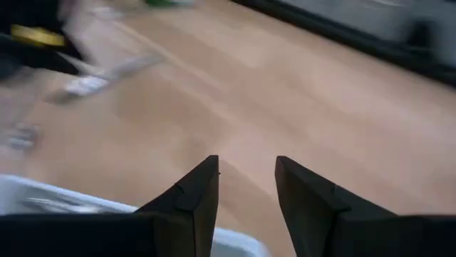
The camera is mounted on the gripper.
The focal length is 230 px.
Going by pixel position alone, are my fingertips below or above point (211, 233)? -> Above.
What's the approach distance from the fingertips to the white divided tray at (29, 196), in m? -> ~0.183 m.
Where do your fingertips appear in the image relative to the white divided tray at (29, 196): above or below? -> Above.
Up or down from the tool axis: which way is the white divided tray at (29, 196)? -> Down.
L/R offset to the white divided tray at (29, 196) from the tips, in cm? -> Left by 30.2 cm.
